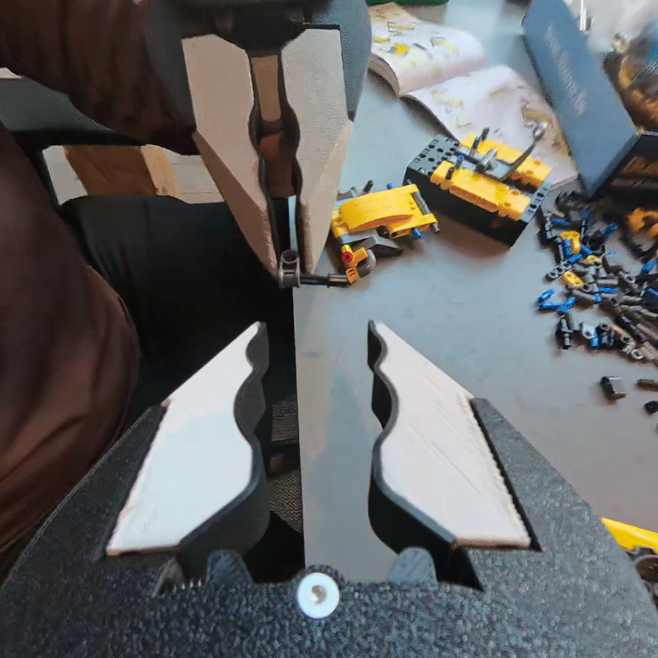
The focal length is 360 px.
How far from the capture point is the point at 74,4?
10.45 inches

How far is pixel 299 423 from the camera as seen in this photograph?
0.695ft

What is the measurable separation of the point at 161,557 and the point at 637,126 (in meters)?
0.541

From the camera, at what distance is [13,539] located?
0.232 metres

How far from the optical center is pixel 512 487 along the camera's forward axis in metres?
0.070

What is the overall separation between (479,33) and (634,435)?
514mm

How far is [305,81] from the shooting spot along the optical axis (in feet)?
0.508

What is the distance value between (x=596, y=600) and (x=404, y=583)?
0.029m

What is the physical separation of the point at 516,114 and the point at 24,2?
42.1 cm

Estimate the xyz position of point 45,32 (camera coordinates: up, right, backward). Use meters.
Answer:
(0.208, -0.203, -0.277)

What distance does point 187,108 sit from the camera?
0.149 meters

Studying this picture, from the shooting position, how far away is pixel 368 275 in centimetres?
27.8

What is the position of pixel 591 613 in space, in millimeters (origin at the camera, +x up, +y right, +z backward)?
(-42, 39, -50)

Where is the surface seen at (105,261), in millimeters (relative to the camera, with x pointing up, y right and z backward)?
(67, -235, -383)

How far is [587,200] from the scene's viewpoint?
1.104 feet

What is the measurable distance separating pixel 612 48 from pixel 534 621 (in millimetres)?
494

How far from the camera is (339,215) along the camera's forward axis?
281mm

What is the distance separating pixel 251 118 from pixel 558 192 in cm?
30.9
